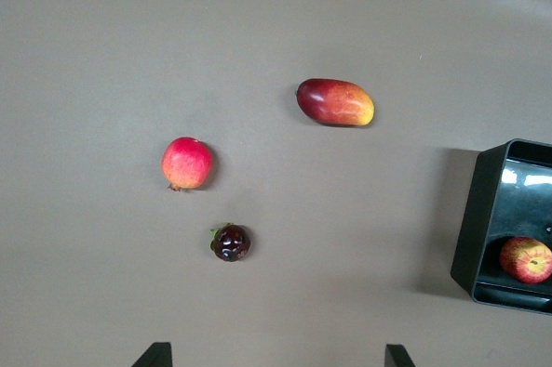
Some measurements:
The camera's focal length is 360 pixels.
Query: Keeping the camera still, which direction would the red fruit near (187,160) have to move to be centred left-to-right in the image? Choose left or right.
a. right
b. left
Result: a
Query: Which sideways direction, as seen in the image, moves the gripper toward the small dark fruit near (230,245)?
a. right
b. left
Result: b
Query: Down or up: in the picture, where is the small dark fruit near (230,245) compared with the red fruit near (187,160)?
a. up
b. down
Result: b
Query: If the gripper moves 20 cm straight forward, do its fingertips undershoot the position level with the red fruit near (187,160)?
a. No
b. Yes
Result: b
